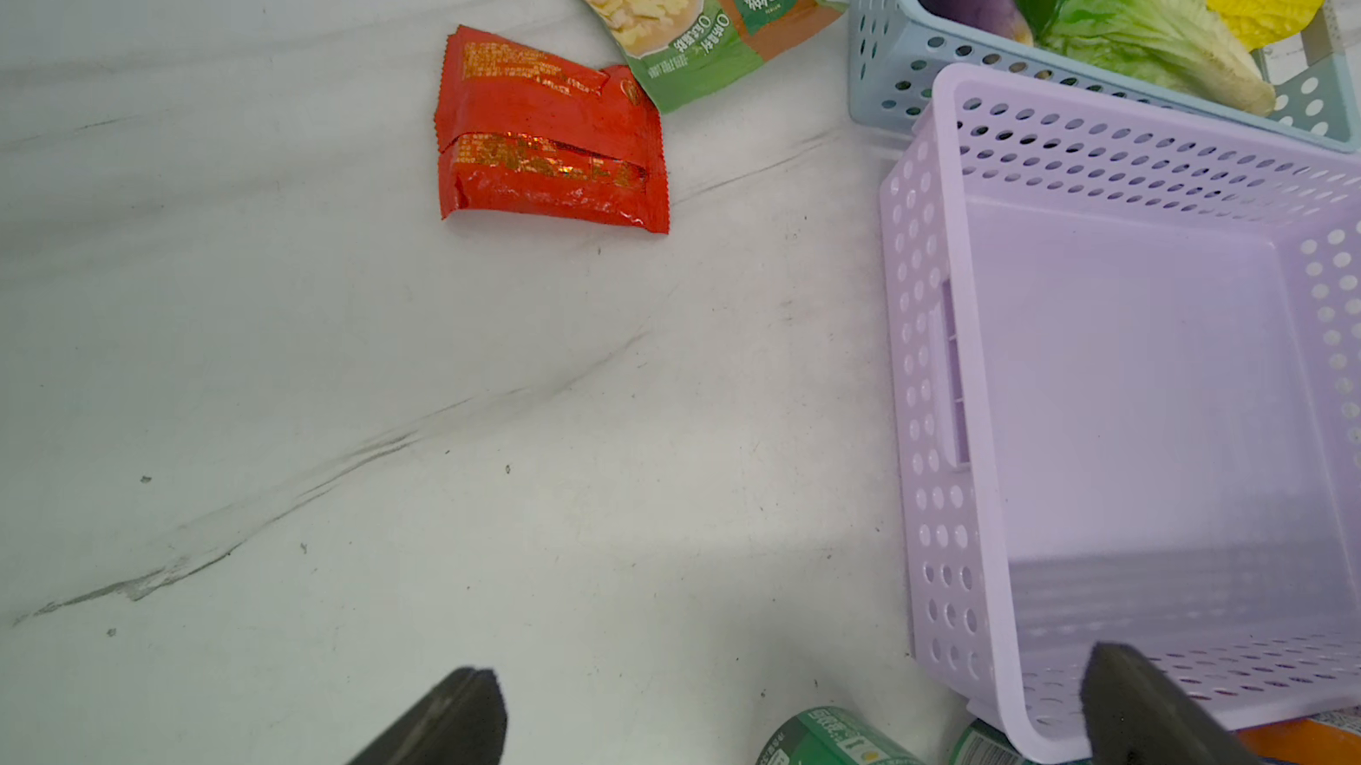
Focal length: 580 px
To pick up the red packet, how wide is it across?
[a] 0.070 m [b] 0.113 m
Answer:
a
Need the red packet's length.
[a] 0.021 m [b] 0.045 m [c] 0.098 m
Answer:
c
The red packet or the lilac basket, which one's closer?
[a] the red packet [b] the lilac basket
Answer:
a
